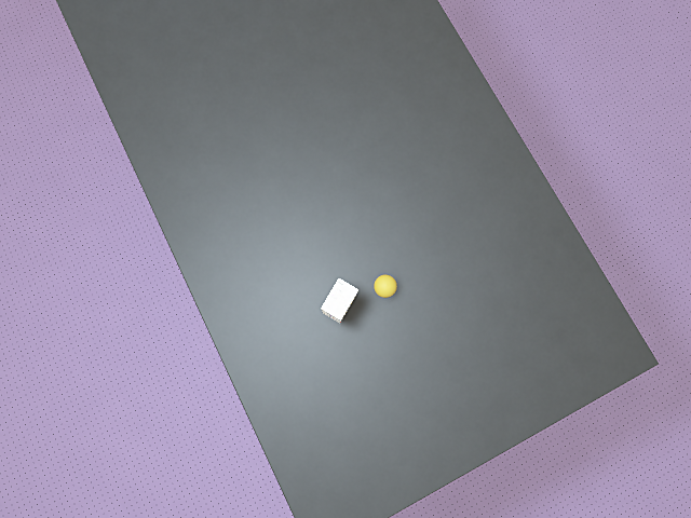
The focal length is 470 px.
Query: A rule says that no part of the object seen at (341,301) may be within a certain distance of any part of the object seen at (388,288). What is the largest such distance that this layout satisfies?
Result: 35 mm.
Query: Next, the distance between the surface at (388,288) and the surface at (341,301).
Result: 123 mm.
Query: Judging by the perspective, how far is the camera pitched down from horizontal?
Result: 80 deg.
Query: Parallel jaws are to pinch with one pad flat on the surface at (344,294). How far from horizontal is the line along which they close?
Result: 90 deg.
